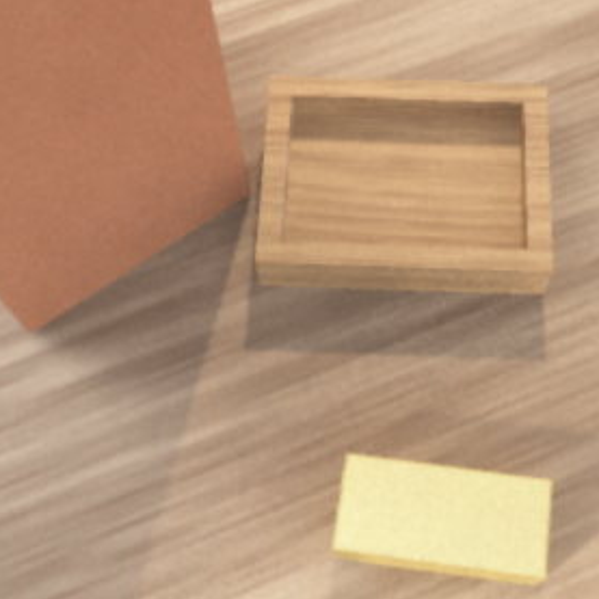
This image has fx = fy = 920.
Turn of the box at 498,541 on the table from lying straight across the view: 9 deg
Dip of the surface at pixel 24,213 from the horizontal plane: 90 deg
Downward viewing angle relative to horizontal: 65 deg
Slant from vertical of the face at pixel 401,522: 90 deg
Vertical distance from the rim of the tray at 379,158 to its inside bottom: 8mm
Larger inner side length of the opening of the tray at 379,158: 70mm
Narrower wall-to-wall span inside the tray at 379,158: 49mm
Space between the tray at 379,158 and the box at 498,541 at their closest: 55mm
